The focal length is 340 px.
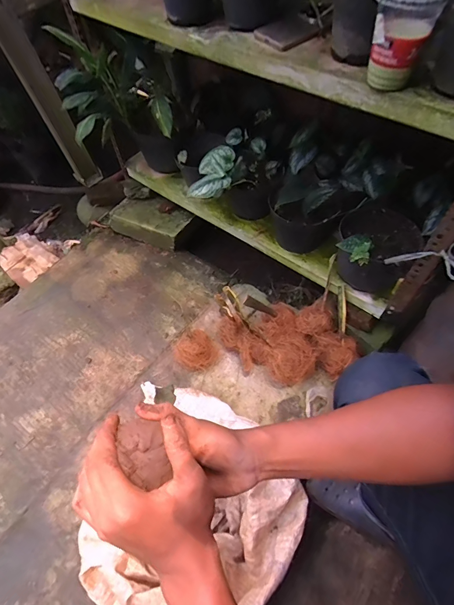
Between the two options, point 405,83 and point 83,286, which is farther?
point 83,286

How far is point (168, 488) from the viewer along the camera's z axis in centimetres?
29.6

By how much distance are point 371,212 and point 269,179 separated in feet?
0.93

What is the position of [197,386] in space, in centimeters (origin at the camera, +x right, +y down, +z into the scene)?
(-7.7, 21.7, 88.2)

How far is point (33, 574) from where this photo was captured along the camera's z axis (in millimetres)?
709

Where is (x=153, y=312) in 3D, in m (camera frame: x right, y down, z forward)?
(-0.220, 0.031, 1.023)

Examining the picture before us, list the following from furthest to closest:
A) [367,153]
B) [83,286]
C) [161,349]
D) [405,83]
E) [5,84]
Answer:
[5,84] > [83,286] > [161,349] > [367,153] > [405,83]

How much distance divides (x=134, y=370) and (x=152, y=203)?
579 millimetres

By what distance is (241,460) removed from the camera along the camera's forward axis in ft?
1.10

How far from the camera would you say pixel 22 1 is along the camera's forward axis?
0.91m

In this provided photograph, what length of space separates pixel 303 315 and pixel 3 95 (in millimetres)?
1552

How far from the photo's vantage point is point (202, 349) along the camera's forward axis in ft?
2.82

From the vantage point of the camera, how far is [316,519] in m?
0.71

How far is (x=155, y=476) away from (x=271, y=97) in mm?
1024

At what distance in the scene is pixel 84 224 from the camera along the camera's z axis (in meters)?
1.35

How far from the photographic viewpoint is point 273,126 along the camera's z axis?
1.06 m

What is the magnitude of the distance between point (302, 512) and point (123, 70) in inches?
44.59

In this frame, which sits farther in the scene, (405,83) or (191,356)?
(191,356)

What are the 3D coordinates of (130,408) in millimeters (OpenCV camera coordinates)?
(-246, 272, 878)

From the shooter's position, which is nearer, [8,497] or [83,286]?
[8,497]

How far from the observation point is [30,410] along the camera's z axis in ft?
2.94

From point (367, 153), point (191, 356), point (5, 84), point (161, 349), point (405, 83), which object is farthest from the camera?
point (5, 84)

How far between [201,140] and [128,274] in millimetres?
513
